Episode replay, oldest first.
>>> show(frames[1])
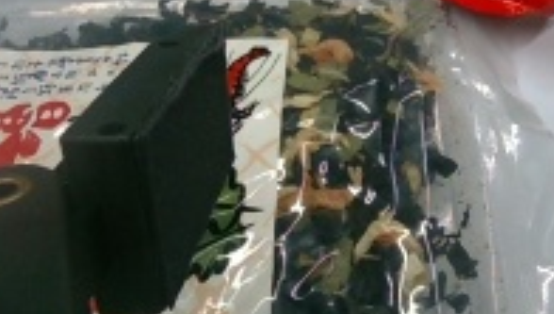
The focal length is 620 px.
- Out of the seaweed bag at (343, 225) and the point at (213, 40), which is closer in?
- The point at (213, 40) is closer to the camera.
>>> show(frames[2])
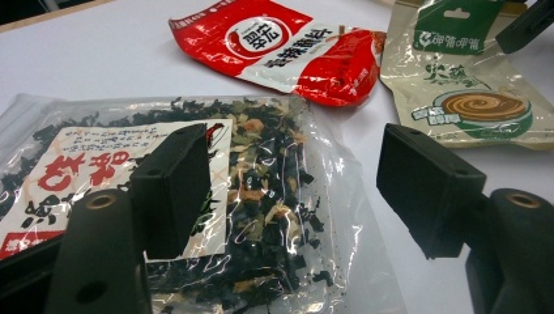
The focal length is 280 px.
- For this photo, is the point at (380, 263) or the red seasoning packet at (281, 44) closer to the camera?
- That would be the point at (380, 263).
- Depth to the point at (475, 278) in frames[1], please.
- Around 6.2 in.
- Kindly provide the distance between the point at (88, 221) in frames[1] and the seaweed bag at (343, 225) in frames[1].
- 3.5 in or so.
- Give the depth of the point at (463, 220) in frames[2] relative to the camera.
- The point at (463, 220) in frames[2] sits about 3.1 in away.
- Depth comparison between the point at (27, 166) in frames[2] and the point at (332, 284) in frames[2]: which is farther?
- It's the point at (27, 166) in frames[2].
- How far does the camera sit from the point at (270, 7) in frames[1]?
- 9.0 in from the camera.
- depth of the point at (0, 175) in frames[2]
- It's about 6.8 in away.
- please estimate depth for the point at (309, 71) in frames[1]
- It's about 7.7 in away.
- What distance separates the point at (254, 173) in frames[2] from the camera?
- About 6.6 in from the camera.
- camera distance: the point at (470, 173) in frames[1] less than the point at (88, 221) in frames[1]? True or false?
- False
